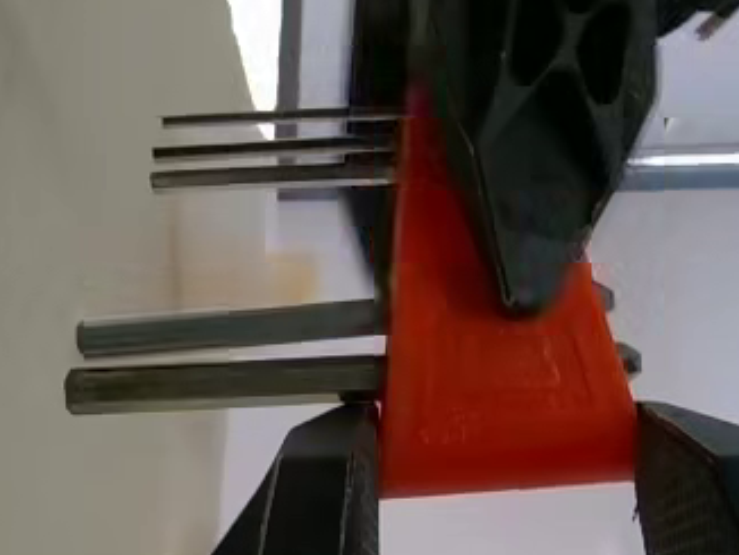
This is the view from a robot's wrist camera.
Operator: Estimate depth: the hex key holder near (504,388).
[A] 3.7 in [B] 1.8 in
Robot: [A] 3.7 in
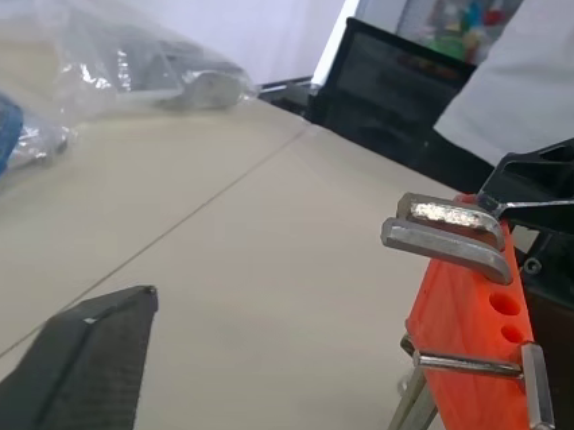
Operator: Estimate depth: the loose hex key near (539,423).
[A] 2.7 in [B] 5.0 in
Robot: [A] 2.7 in
